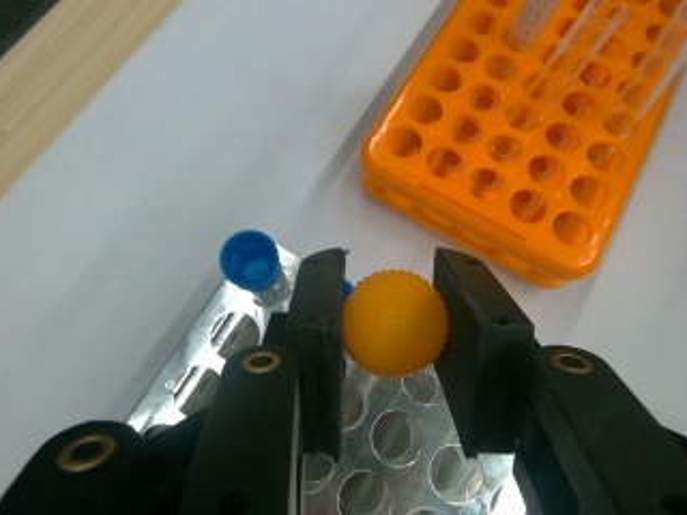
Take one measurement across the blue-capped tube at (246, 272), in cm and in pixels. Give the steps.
Physical size ≈ 1.4 cm
Edges: (228, 279), (277, 261)
Size in pixels = sqrt((277 - 228)^2 + (279 - 261)^2) = 52 px
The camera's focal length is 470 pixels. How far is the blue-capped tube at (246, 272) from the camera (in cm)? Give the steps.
Distance from the camera = focal length * physical size / size in pixels = 470 * 1.4 / 52 = 12.7 cm
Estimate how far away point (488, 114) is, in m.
0.237
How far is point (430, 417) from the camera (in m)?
0.168
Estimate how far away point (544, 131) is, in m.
0.234
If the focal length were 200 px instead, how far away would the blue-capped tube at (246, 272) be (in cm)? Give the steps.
Distance from the camera = focal length * physical size / size in pixels = 200 * 1.4 / 52 = 5.4 cm
